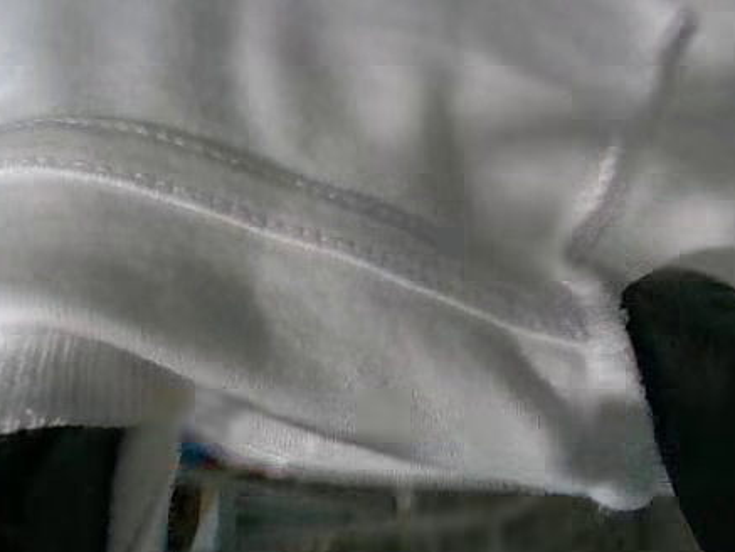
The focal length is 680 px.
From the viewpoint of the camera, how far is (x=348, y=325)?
0.083 m

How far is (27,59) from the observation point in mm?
83

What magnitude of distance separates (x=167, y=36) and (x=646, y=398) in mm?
79

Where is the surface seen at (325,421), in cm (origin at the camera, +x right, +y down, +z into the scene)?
(-0.5, 1.8, 8.3)

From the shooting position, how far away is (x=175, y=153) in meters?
0.078

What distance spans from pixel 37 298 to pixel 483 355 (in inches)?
2.12

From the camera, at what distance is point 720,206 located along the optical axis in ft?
0.361

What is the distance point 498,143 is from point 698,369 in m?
0.043

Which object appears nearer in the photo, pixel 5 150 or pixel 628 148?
pixel 5 150

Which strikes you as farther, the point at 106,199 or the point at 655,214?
the point at 655,214

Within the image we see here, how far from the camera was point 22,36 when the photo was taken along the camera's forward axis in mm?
85

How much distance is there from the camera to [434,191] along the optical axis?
0.094m

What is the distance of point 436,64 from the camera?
4.13 inches

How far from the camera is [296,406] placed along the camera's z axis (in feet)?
0.268

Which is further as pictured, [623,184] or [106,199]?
[623,184]

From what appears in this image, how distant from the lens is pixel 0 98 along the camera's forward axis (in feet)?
0.263

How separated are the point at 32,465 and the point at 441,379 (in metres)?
0.048

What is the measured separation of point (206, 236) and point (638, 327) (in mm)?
57

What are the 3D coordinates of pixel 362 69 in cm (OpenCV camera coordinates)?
(-0.1, -3.1, 9.9)

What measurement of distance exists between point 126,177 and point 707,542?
0.268 ft

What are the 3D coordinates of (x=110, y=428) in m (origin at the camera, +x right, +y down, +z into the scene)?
(-0.025, 0.015, 0.066)
